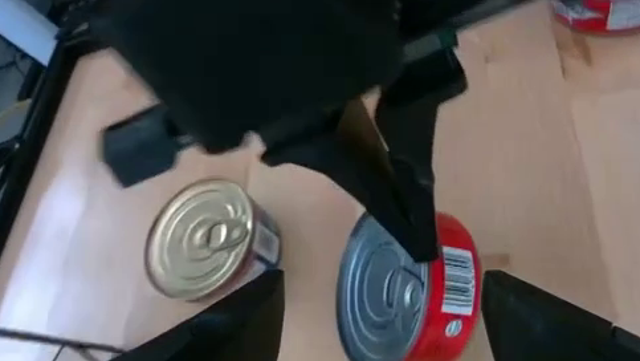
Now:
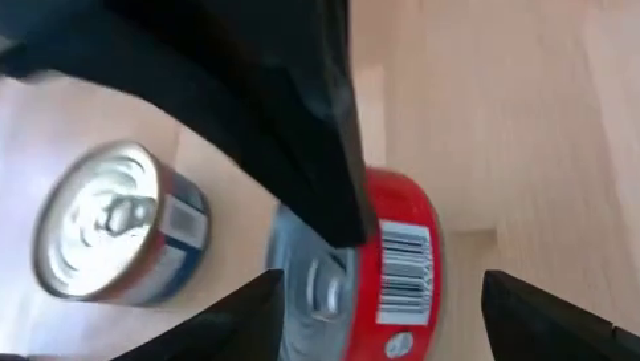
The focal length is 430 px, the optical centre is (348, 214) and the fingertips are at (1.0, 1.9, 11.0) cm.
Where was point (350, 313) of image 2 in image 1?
[422, 306]
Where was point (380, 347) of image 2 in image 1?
[442, 329]
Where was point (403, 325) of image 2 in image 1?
[456, 315]
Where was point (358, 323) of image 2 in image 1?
[429, 312]
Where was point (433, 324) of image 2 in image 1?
[474, 314]
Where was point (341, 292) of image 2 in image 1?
[413, 292]
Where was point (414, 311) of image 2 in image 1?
[463, 305]
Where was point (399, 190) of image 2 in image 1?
[451, 226]
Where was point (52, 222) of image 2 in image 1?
[159, 239]
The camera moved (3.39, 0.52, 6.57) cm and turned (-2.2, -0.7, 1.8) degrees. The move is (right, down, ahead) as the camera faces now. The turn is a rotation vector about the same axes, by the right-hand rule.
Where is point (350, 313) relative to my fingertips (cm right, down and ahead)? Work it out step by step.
Match in image 1: (422, 306)
Lens distortion: small
With the camera's turn undone = (422, 306) rotated by (2.2, 0.7, -1.8) degrees = (429, 287)
Shift in x = 429 - 350 = 79 px
Pixels from centre = 429 - 348 = 81 px
Depth = (focal length * move right - pixels from centre * move ahead) / shift = (430 * 3.39 - 81 * 6.57) / 79 = (1457.7 - 532.17) / 79 = 925.53 / 79 = 11.7 cm
Right of the camera = (x - centre x) * depth / focal length = (350 - 348) * 11.7 / 430 = 0.1 cm
Down from the camera = (y - centre y) * depth / focal length = (313 - 214) * 11.7 / 430 = 2.7 cm
From the fingertips = (right, down, depth) - fingertips = (0.1, 2.7, 11.7) - (1.0, 1.9, 11.0) = (-0.9, 0.8, 0.7) cm
Would closing now pinch that exact spot? yes
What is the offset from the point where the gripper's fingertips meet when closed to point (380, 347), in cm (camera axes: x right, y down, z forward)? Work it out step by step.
Match in image 1: (442, 329)
Lens distortion: small
With the camera's turn undone = (442, 329) rotated by (2.2, 0.7, -1.8) degrees = (450, 309)
Shift in x = 450 - 380 = 70 px
Pixels from centre = 450 - 348 = 102 px
Depth = (focal length * move right - pixels from centre * move ahead) / shift = (430 * 3.39 - 102 * 6.57) / 70 = (1457.7 - 670.14) / 70 = 787.56 / 70 = 11.3 cm
Right of the camera = (x - centre x) * depth / focal length = (380 - 348) * 11.3 / 430 = 0.8 cm
Down from the camera = (y - centre y) * depth / focal length = (347 - 214) * 11.3 / 430 = 3.5 cm
From the fingertips = (right, down, depth) - fingertips = (0.8, 3.5, 11.3) - (1.0, 1.9, 11.0) = (-0.2, 1.6, 0.3) cm
Would closing now pinch that exact spot? maybe
